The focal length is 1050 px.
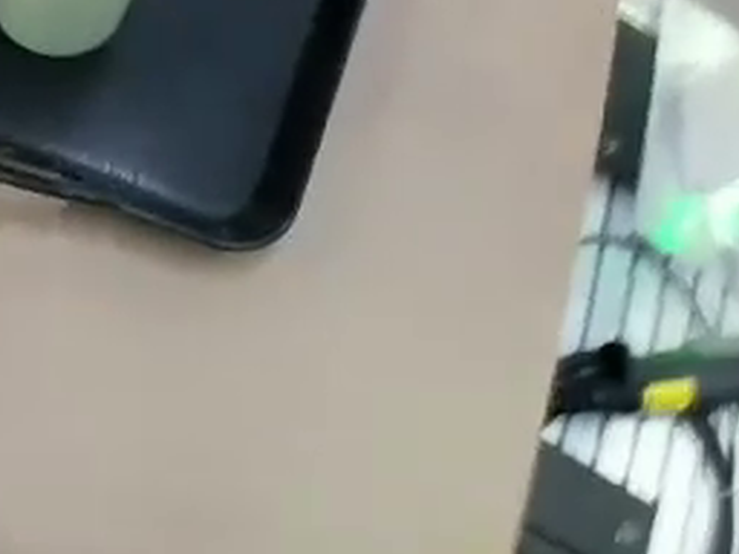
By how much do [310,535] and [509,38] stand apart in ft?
1.03

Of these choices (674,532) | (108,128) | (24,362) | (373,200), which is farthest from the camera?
(674,532)

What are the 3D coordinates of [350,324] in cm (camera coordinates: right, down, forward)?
(-0.9, 2.3, 52.0)

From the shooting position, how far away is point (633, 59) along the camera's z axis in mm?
834

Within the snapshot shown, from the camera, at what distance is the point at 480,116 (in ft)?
1.92

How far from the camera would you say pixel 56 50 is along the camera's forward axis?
0.49 meters

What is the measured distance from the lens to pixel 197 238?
0.48 metres

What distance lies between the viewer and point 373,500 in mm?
499

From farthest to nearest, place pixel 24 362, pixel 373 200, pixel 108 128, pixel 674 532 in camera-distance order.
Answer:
pixel 674 532 → pixel 373 200 → pixel 108 128 → pixel 24 362

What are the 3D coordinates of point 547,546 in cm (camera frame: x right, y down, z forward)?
(12.1, 17.5, 67.3)

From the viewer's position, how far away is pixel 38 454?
0.45m

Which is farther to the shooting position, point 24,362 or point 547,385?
point 547,385

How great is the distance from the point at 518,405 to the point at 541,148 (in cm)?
15.1

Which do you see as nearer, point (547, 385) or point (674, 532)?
point (547, 385)

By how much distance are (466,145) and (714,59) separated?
15.10 inches

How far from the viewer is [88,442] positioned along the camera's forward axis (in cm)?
45.5

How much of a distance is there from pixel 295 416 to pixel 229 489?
4.8 cm

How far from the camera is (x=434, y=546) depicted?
0.50 metres

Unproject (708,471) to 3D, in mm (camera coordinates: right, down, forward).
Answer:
(259, 140, 756)

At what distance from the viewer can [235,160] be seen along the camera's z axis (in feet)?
1.71

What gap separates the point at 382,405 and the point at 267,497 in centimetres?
7.6

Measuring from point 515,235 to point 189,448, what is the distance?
217mm
